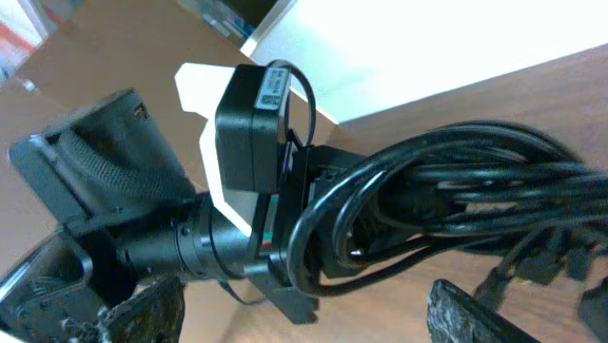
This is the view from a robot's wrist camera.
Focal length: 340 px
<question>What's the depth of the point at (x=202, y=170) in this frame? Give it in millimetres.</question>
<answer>934</answer>
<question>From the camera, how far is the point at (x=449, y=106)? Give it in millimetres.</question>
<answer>717</answer>
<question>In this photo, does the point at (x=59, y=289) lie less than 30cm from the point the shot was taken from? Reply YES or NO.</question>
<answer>YES.</answer>
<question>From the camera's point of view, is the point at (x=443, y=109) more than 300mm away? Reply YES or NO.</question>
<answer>YES.</answer>
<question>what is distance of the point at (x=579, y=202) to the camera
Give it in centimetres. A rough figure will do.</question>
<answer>12</answer>
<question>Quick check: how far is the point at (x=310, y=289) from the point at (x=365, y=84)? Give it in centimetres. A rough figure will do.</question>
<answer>80</answer>
